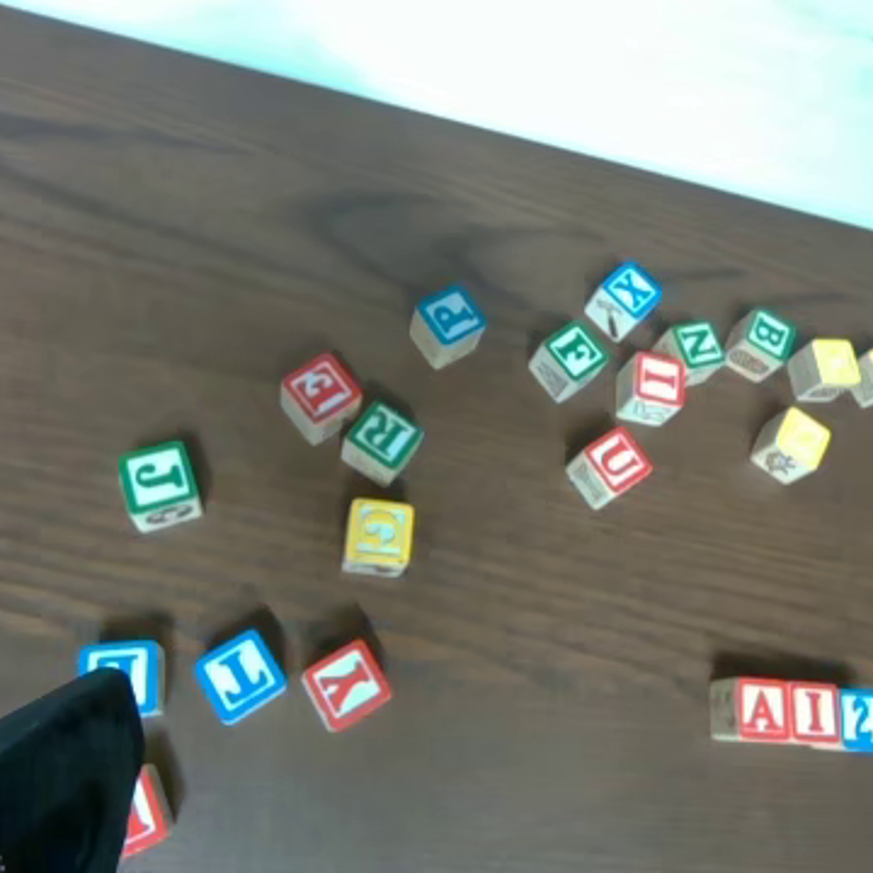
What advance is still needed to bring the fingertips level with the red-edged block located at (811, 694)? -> The red-edged block located at (811, 694): 238 millimeters.
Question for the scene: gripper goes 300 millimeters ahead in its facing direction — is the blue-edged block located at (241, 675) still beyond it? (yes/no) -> no
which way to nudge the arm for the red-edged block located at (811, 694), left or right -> Right, no doubt.
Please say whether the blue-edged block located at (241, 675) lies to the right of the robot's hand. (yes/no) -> no
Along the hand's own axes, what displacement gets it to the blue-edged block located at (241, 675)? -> The gripper should go 118 millimeters left, 171 millimeters down and 190 millimeters forward.
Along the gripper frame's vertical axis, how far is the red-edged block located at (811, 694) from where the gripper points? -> For the arm to point straight at the red-edged block located at (811, 694), its up/down shift in the end effector's frame is 229 millimeters down.
